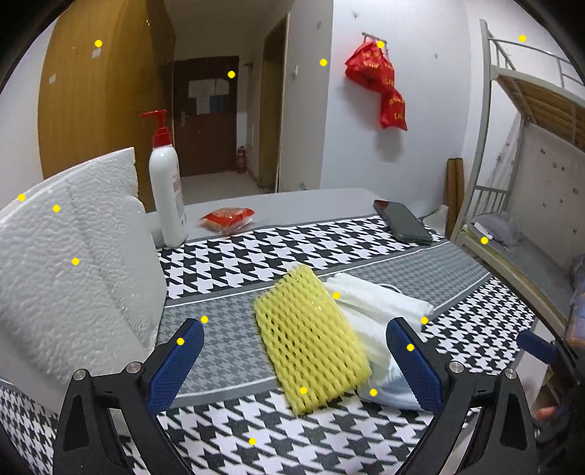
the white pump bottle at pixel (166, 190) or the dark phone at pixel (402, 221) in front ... white pump bottle
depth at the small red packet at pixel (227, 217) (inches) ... 13.3
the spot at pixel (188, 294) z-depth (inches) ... 9.1
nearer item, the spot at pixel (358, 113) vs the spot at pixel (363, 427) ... spot at pixel (363, 427)
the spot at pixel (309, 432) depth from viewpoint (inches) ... 4.9
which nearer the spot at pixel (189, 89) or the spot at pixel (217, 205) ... spot at pixel (217, 205)
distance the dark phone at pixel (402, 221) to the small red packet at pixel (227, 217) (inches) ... 12.4
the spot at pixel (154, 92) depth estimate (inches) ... 62.5
